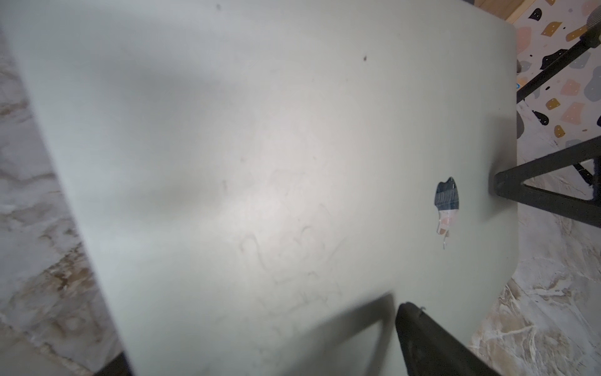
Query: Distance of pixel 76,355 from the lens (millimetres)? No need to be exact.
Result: 136 mm.
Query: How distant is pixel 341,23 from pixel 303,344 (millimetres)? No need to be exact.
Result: 109 mm.
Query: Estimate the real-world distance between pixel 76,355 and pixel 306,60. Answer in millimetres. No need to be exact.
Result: 213 mm.
